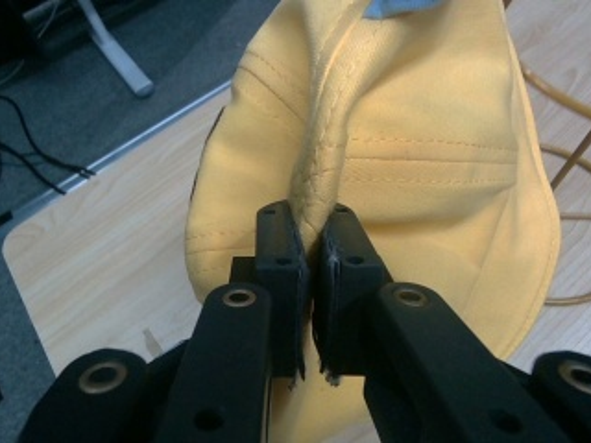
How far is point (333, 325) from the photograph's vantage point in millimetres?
82

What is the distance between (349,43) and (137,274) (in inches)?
12.60

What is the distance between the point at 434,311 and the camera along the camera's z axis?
0.071 metres

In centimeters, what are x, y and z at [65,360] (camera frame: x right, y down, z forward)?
(-19.7, 11.9, 32.7)

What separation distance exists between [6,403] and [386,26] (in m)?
1.170

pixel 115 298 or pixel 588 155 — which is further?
pixel 588 155

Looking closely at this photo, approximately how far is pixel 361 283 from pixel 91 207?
397 millimetres

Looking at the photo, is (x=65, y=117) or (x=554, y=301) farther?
(x=65, y=117)

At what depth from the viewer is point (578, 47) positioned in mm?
454

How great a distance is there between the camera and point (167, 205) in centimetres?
39.7

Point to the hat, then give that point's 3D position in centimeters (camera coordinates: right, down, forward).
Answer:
(416,146), at (3.8, -2.4, 13.1)

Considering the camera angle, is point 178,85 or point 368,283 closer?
point 368,283

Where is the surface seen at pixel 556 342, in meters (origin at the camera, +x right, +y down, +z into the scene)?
(0.191, 0.089, 0.309)

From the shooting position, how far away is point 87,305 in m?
0.351

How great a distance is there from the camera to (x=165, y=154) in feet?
1.414

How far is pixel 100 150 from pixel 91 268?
102.9 cm

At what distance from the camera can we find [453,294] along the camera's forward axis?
0.155m

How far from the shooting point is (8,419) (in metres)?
0.879
